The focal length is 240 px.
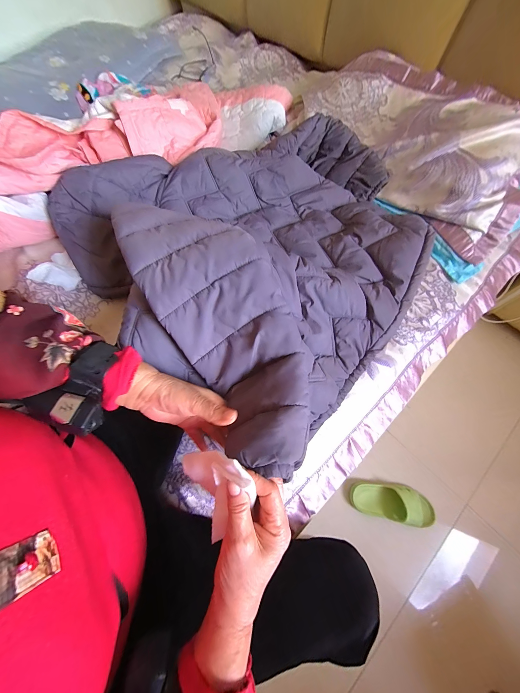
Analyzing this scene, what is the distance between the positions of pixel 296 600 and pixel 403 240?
657mm

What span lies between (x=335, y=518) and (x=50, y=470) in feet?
2.505

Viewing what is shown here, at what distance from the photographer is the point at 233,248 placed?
0.327m

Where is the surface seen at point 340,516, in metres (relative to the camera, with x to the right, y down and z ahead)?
(0.239, 0.507, 0.714)

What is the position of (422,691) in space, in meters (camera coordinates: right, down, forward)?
(0.460, 0.979, 0.678)

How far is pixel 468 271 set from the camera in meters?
0.558

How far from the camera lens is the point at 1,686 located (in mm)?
131

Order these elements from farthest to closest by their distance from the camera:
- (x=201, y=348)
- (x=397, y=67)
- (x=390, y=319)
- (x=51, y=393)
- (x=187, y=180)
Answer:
1. (x=397, y=67)
2. (x=187, y=180)
3. (x=390, y=319)
4. (x=201, y=348)
5. (x=51, y=393)

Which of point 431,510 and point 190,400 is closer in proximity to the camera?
point 190,400

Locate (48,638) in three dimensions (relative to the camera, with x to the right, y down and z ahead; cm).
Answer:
(-13.7, 18.9, 15.5)

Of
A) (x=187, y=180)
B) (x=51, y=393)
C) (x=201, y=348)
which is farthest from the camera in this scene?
(x=187, y=180)

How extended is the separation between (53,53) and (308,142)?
0.977 metres

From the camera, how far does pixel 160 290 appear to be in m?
0.312

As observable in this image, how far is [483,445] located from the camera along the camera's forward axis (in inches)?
31.53

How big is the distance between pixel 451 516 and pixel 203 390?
2.913 ft

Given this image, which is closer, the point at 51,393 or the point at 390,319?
the point at 51,393

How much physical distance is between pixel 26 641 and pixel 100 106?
87.9cm

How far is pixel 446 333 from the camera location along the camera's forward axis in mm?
543

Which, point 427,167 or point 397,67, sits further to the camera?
point 397,67

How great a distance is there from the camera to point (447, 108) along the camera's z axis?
2.002ft

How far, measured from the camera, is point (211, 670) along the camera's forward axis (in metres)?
0.191

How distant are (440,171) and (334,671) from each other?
1.260 meters

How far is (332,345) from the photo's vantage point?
0.460 m
